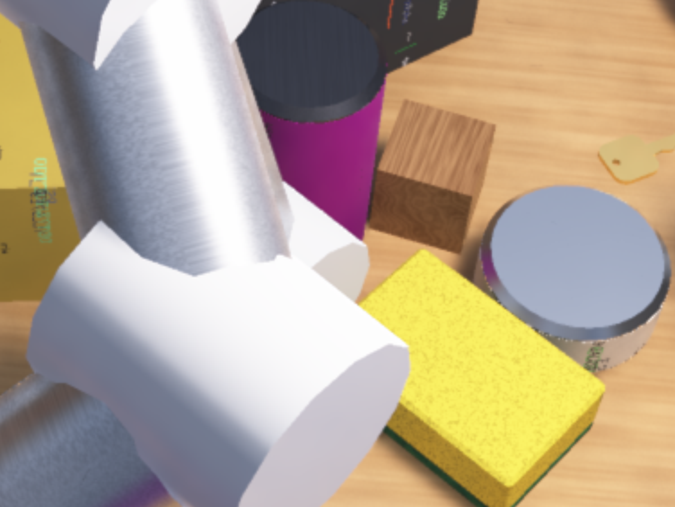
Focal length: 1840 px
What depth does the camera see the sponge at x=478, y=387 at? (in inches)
30.0

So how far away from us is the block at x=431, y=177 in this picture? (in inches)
32.0

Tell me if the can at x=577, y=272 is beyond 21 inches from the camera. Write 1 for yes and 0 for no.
1

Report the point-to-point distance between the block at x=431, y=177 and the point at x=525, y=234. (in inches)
1.9

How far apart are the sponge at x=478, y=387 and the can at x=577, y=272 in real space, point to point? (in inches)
3.0

